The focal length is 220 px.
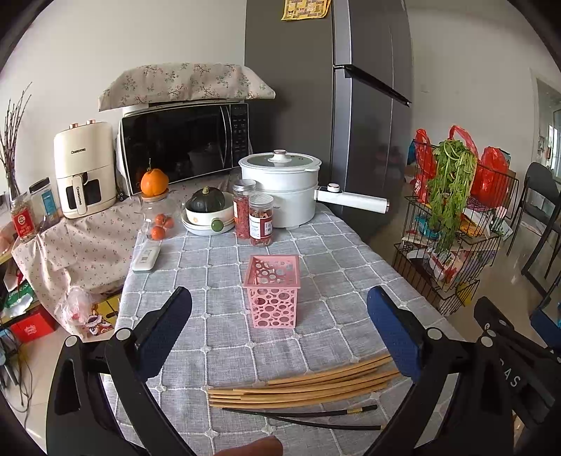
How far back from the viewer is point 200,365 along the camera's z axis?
25.5cm

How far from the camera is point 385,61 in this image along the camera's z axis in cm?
63.8

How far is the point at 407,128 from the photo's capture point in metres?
1.032

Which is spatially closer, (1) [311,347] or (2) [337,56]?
(1) [311,347]

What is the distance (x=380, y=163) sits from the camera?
2.890ft

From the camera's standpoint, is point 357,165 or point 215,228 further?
point 357,165

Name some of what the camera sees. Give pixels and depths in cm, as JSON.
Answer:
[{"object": "microwave", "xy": [182, 144], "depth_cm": 59.6}, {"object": "pink perforated holder", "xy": [273, 292], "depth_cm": 28.6}, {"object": "white electric pot", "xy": [280, 185], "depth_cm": 52.9}, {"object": "squash", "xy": [206, 210], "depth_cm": 55.0}, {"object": "remote", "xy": [146, 258], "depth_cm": 43.9}, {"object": "grey checked tablecloth", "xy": [228, 281], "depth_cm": 42.4}]

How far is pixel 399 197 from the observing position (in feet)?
4.226

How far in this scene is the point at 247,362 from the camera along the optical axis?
269mm

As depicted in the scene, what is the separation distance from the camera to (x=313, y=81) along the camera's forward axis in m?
0.644

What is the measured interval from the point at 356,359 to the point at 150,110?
0.757m

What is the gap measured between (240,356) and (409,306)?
0.312 m

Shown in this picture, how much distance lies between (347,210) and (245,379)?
0.688 metres

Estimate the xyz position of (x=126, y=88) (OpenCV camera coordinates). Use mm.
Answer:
(-408, -374, 369)

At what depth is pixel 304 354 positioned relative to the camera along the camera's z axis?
0.925 feet

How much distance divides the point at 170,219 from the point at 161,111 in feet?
1.092

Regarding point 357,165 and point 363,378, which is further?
point 357,165

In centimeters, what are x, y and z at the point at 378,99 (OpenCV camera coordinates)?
(39.7, -52.6, 69.2)
